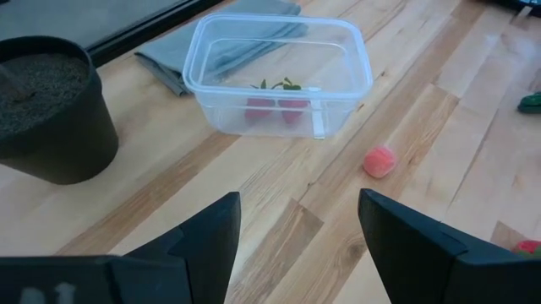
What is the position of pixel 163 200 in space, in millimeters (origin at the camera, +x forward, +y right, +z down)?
(270, -108, 45)

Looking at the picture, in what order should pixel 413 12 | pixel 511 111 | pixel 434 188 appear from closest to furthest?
pixel 434 188 → pixel 511 111 → pixel 413 12

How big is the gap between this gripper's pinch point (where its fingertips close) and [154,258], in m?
0.063

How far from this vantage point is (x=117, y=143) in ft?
0.980

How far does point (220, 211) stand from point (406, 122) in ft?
1.031

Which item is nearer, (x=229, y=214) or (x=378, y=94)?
(x=229, y=214)

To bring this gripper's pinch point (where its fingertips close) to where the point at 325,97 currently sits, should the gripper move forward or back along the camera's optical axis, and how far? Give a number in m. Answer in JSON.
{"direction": "forward", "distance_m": 0.130}

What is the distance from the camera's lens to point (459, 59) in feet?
1.340

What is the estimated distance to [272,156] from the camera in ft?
0.993

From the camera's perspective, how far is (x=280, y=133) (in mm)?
307

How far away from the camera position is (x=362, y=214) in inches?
4.06

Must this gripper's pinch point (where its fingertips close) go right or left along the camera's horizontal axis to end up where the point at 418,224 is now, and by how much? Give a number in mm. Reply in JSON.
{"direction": "right", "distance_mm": 29}

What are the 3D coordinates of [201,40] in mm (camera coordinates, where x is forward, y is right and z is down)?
(283, -74, -119)

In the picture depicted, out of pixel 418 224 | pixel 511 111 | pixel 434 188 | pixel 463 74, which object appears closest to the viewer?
pixel 418 224

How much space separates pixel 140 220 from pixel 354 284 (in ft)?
0.667

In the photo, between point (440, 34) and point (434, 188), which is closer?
point (434, 188)

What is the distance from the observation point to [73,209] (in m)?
0.262

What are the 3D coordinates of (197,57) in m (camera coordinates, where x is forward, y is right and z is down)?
(0.272, -0.075, -0.098)

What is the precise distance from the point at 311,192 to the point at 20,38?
307 mm

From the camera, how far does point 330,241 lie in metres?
0.254

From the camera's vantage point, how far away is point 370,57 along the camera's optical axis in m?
0.403

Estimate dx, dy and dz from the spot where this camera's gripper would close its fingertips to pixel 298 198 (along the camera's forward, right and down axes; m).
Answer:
(0.167, 0.016, 0.025)

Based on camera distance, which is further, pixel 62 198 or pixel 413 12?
pixel 413 12

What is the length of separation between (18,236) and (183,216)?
0.482 ft

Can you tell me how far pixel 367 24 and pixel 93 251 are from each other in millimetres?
484

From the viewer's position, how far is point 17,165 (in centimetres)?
22.3

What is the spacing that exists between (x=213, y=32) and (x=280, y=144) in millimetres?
147
